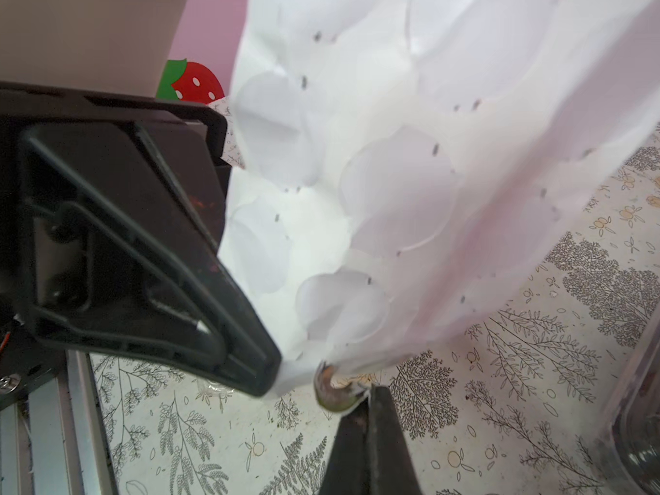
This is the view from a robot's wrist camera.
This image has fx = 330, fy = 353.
Question: Distance of the spot at (2, 26) relative to the spot at (410, 372)? Measure in metres.
Answer: 0.281 m

Question: Roughly how far is the spot at (588, 446) from the spot at (45, 167) in the actual scene? Measure in metres.
Answer: 0.329 m

Question: The spot at (510, 319) to the spot at (627, 51), how far? Measure in metres.
Answer: 0.284 m

Question: Tell me how far into the scene the spot at (510, 319) sits, measured from the camera. Measure in metres.
Answer: 0.284 m

